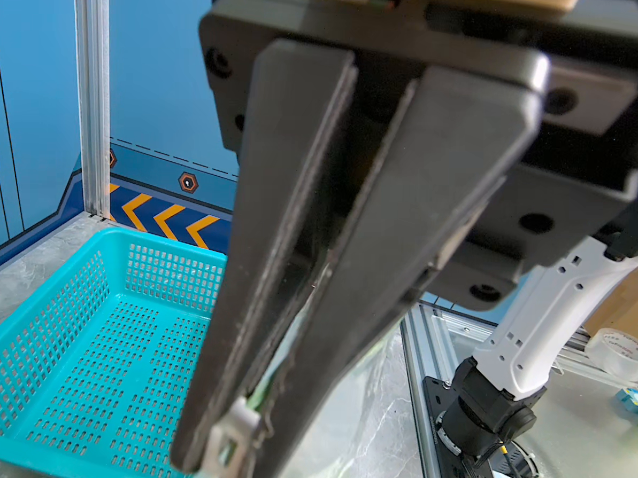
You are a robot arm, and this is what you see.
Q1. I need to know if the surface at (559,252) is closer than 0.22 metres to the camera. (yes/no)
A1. Yes

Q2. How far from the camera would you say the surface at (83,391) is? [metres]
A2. 0.401 metres

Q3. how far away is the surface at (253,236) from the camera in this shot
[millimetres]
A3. 69 millimetres

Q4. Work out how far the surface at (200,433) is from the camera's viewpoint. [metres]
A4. 0.065 metres

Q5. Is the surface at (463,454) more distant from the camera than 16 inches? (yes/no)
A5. Yes

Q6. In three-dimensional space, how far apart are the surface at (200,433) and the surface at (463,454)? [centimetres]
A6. 55.9 centimetres

